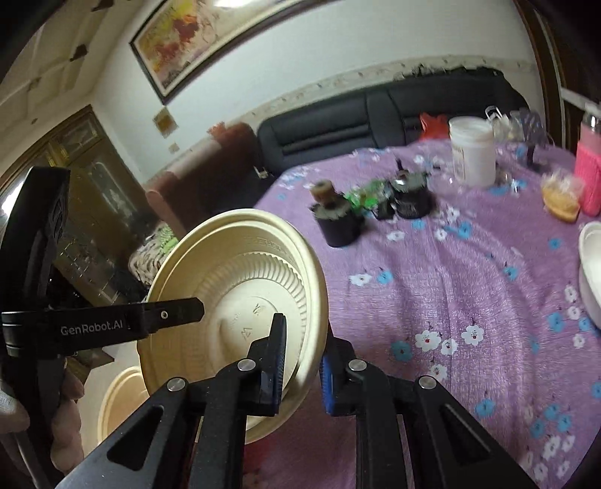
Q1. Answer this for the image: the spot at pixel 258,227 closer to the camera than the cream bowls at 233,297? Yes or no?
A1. yes

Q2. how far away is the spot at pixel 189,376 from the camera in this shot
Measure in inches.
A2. Looks like 5.5 inches.

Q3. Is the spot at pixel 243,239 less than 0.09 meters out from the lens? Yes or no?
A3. no

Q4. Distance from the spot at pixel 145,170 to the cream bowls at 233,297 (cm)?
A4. Approximately 328.1 centimeters.

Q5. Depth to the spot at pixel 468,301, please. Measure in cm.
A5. Looks like 19.3 centimeters.

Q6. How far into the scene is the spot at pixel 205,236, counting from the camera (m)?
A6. Maybe 0.166 meters.

